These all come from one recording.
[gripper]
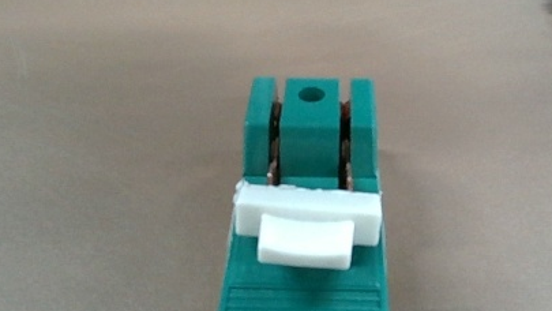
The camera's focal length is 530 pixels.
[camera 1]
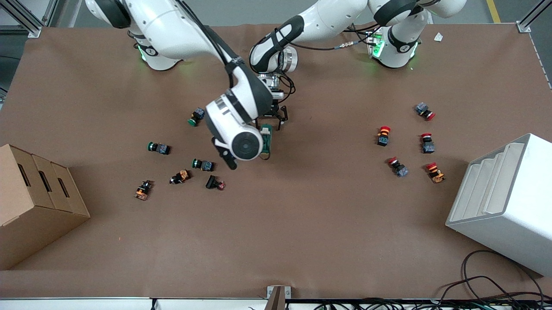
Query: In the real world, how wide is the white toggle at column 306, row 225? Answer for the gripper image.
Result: Probably around 1 cm.
